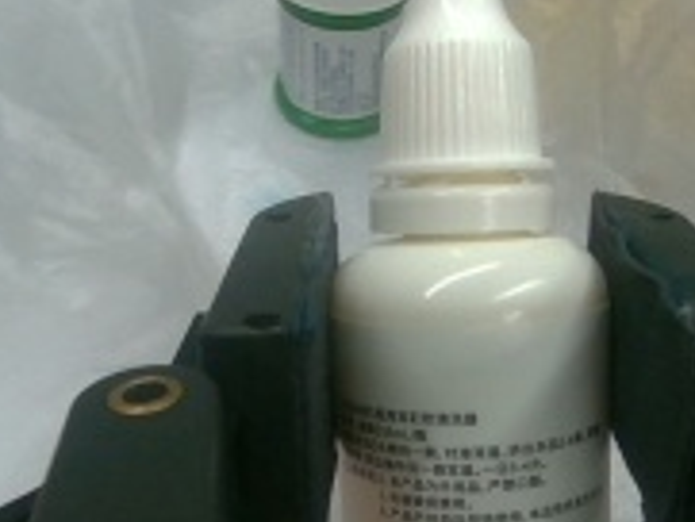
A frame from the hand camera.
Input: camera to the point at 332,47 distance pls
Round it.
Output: I'd say 22 cm.
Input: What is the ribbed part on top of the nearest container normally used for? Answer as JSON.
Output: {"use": "closing and sealing the container"}
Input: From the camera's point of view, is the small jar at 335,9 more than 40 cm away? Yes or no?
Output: No
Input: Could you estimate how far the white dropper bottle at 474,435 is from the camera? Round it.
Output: That's 8 cm.
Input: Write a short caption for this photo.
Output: A white plastic bottle with printed text sits between two dark gripper jaws.
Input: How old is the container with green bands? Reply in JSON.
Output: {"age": null, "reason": "can't tell from the photo"}
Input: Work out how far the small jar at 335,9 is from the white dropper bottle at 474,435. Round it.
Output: Somewhere around 16 cm.
